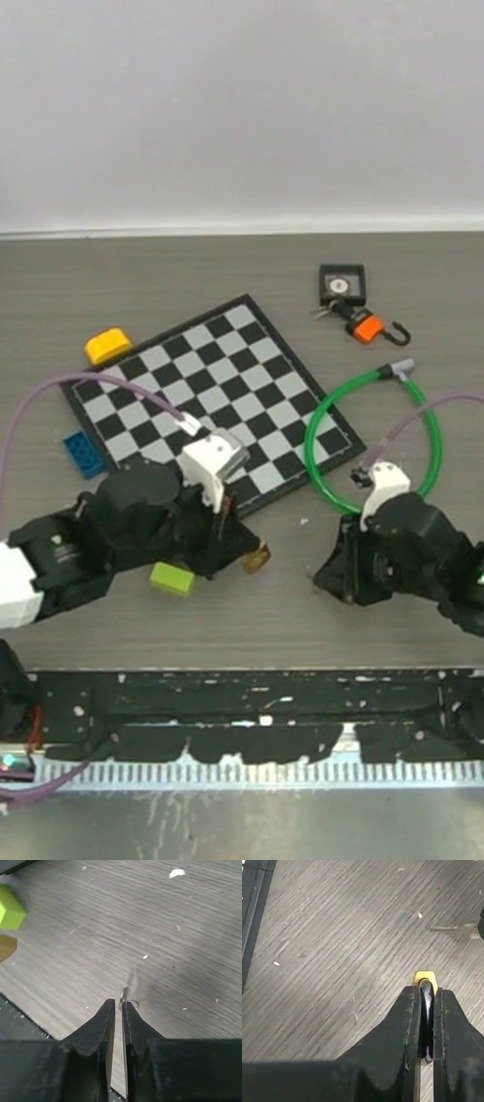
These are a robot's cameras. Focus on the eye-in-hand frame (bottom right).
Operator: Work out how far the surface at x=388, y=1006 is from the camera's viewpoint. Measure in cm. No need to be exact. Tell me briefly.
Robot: From the lens, the surface at x=388, y=1006 is about 26cm away.
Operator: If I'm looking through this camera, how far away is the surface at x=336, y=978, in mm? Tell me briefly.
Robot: Looking through the camera, the surface at x=336, y=978 is about 258mm away.
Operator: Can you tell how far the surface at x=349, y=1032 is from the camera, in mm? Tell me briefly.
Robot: Relative to the camera, the surface at x=349, y=1032 sits at a depth of 258mm.
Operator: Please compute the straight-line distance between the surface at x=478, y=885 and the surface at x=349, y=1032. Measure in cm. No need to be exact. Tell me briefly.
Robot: distance from the surface at x=478, y=885 to the surface at x=349, y=1032 is roughly 13cm
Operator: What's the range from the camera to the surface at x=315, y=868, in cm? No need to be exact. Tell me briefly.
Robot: In this image, the depth of the surface at x=315, y=868 is roughly 26cm.
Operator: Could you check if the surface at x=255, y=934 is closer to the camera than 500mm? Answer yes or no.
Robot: yes
